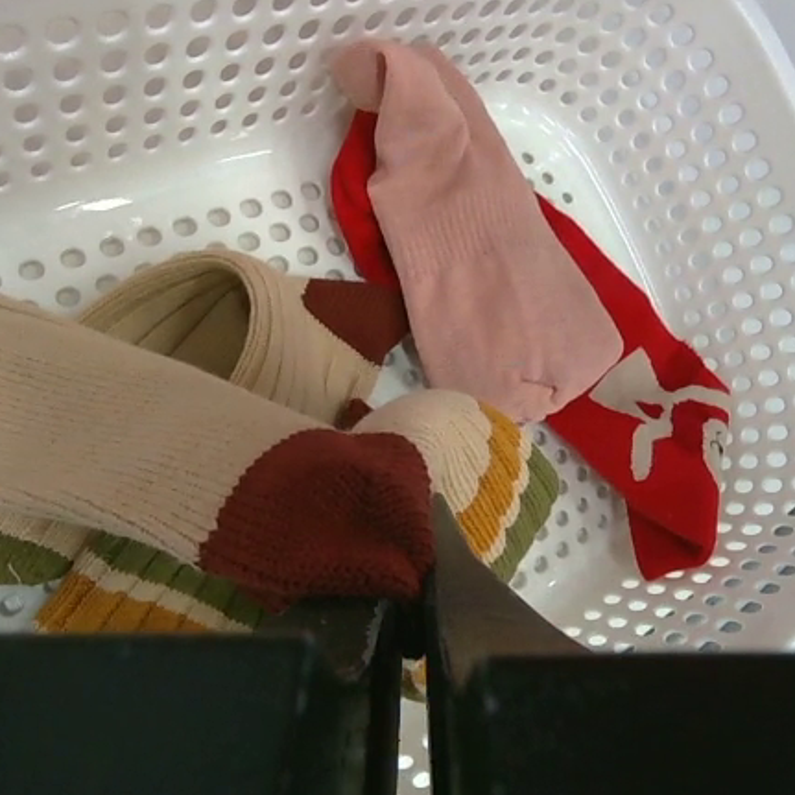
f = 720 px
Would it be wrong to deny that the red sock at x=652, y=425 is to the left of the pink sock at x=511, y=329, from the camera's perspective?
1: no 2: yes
1: no
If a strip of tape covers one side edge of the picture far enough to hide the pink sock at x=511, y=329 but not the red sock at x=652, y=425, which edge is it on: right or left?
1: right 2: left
2: left
